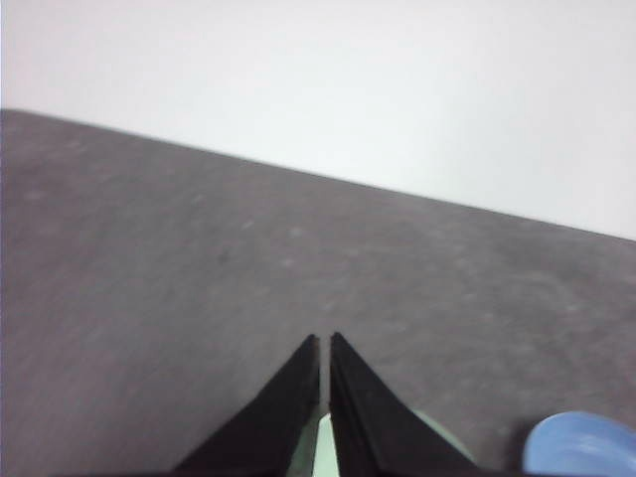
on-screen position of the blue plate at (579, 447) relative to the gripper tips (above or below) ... Below.
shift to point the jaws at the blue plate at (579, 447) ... Right 9.3 in; down 10.2 in.
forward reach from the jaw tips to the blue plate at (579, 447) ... 8.7 in.
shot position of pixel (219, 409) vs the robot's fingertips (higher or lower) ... Lower.
